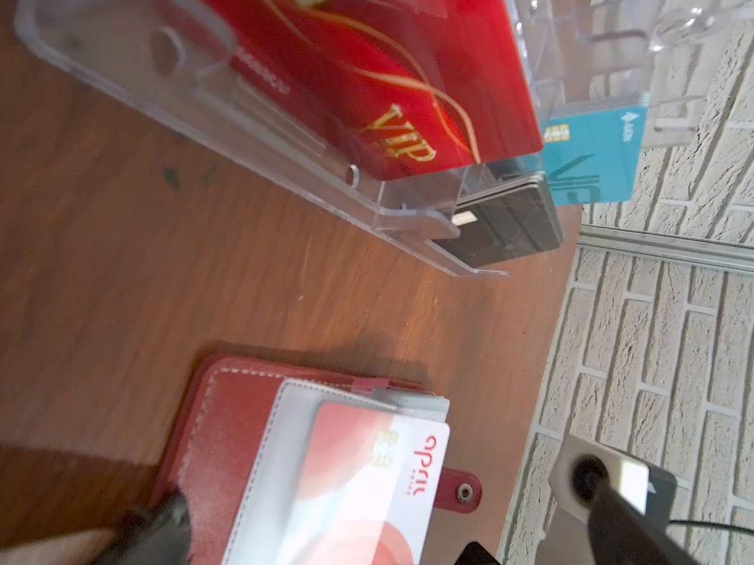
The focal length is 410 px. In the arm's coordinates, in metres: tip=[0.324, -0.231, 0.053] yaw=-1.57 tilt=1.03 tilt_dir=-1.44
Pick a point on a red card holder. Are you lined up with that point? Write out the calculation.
Red card holder: pixel (229, 408)
Spot straight below the gripper: (287, 459)
Gap right in the picture ≈ -0.009 m
Gap up in the picture ≈ 0.018 m
Picture right, in the arm's axes = (cos(yaw), sin(yaw)) = (cos(-1.57), sin(-1.57)) = (0.001, -1.000)
Picture up, in the arm's axes = (-sin(yaw), cos(yaw)) = (1.000, 0.001)
Move = gap right · picture right + gap up · picture up = -0.009 · (0.001, -1.000) + 0.018 · (1.000, 0.001) = (0.018, 0.009) m
Target = tip + move = (0.324, -0.231) + (0.018, 0.009) = (0.342, -0.222) m
Distance to move = √(0.018² + 0.009²) = 0.02012 m
Lined up (within 0.02 m)? 0.02012 ≥ 0.02, so no
